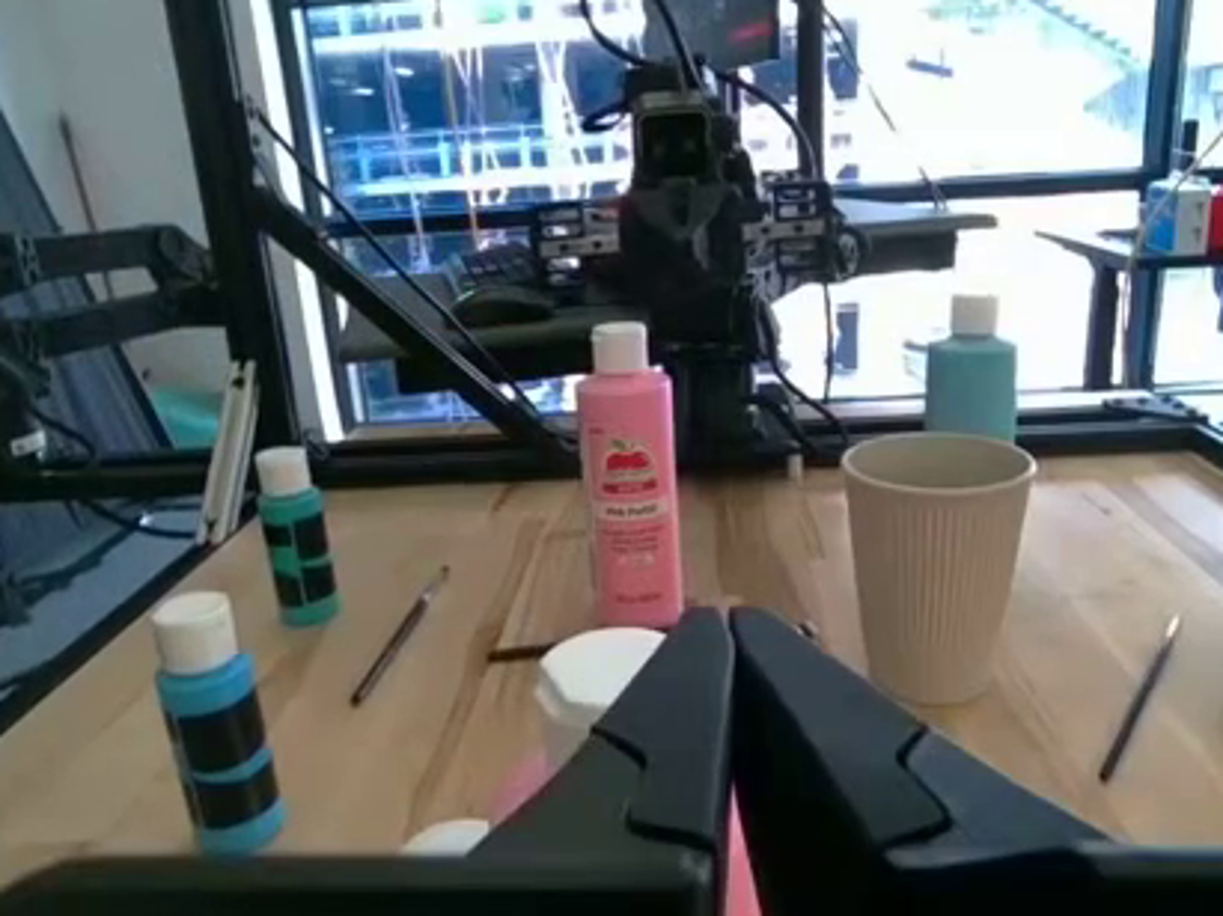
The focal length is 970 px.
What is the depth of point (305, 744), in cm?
43.8
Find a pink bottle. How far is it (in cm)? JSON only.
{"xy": [626, 444], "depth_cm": 48.4}
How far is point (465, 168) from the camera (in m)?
3.65
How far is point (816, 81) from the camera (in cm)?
145.5
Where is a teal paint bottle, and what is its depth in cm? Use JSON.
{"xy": [290, 495], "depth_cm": 53.2}
